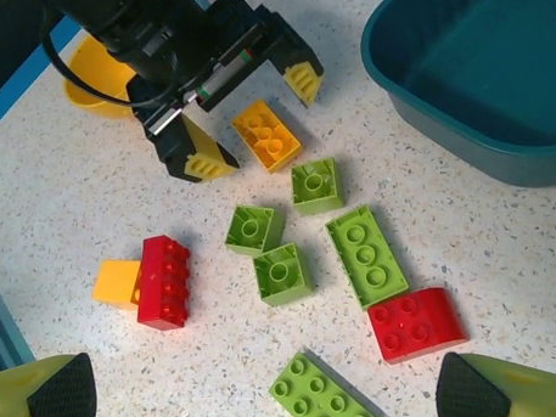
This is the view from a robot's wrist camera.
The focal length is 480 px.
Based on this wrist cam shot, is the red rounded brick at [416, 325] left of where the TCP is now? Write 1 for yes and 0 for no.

0

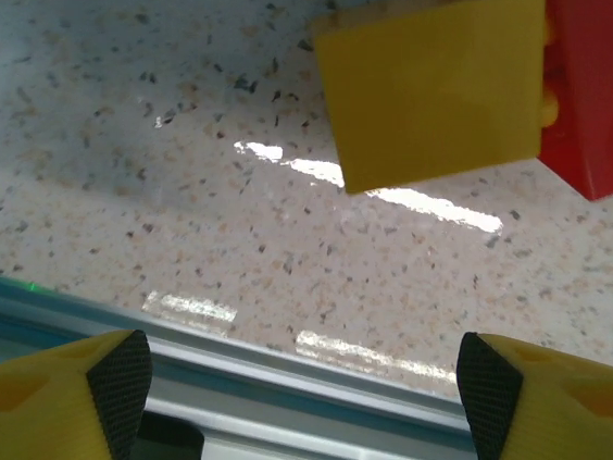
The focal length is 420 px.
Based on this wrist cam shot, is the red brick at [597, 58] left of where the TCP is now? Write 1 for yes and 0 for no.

0

